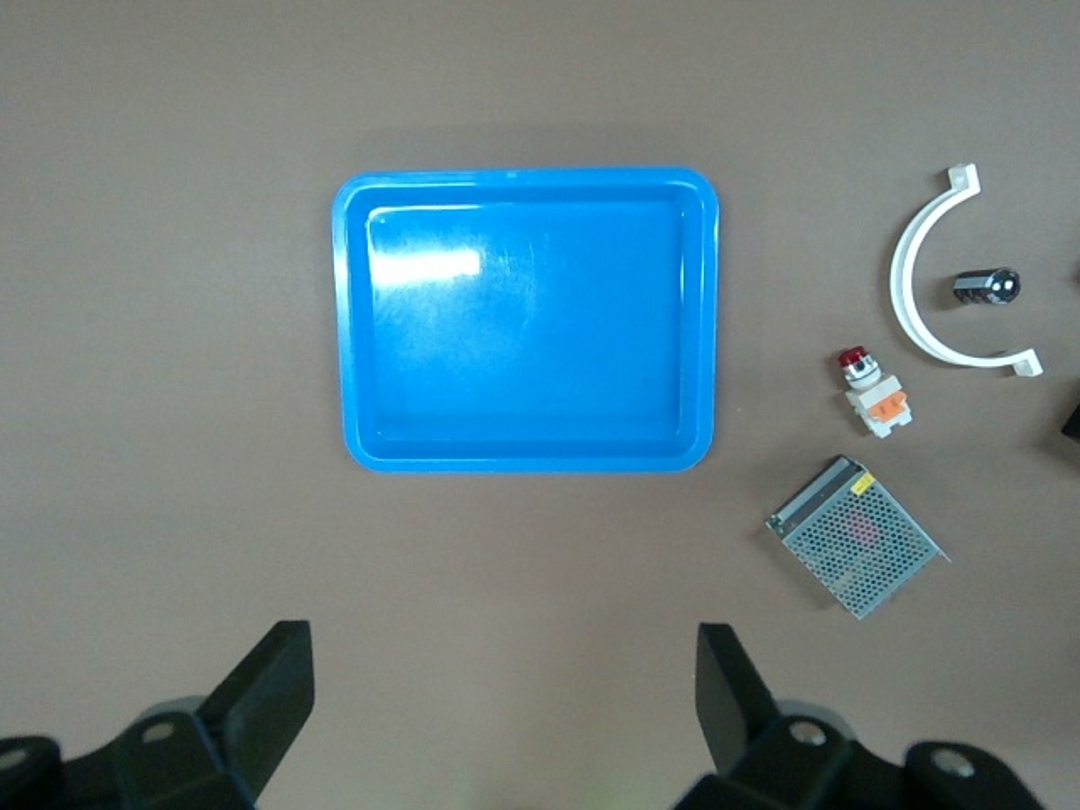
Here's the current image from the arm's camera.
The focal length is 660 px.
Query: Is the pixel column number of the capacitor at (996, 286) lower than that of the image's centre column?
Result: no
Query: Starting from the middle of the photo, should the arm slide left or right to touch the capacitor?
Result: right
